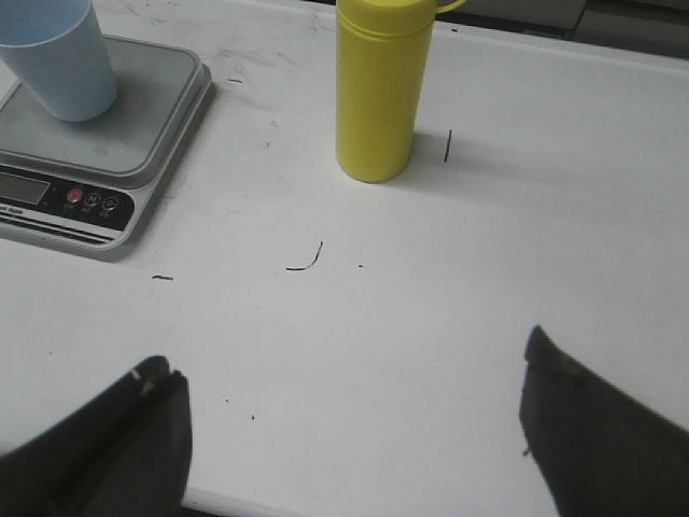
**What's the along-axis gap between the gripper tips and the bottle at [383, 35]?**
I'd say 25.0 cm.

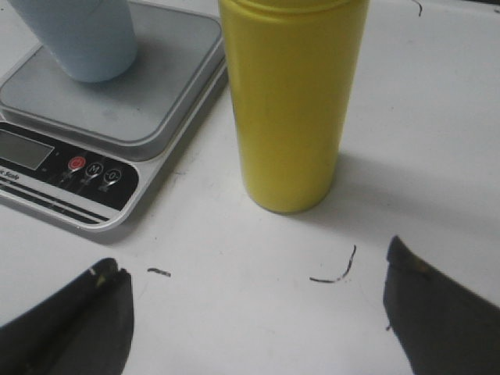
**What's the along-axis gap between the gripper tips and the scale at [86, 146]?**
I'd say 17.0 cm.

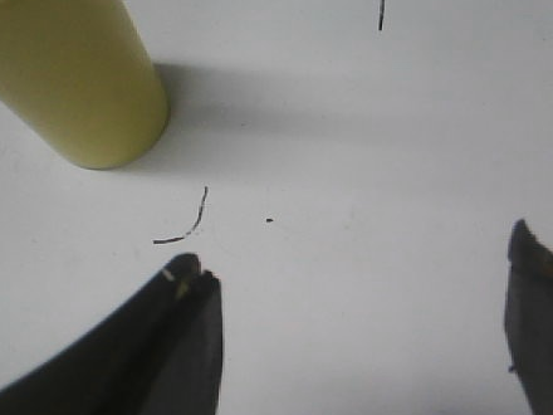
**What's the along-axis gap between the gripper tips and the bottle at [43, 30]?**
I'd say 10.7 cm.

